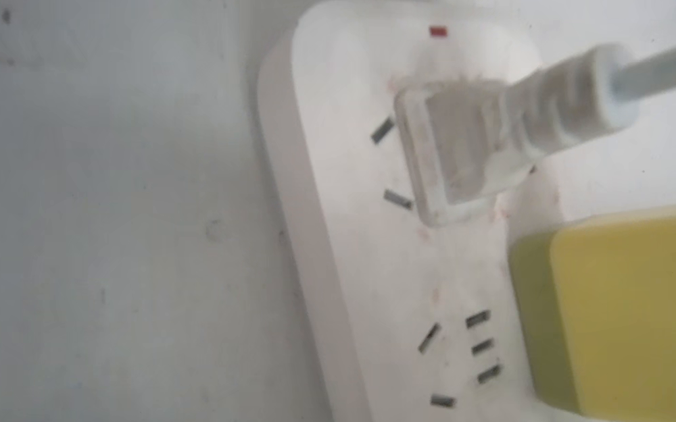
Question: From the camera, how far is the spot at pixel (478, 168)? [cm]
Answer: 10.0

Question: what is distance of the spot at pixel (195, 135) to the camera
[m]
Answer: 0.111

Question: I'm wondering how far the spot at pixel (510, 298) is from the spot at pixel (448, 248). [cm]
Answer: 2.3

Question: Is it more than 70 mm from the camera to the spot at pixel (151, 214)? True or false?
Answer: True

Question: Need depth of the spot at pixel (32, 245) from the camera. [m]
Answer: 0.094

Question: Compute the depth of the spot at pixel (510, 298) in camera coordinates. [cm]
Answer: 11.3

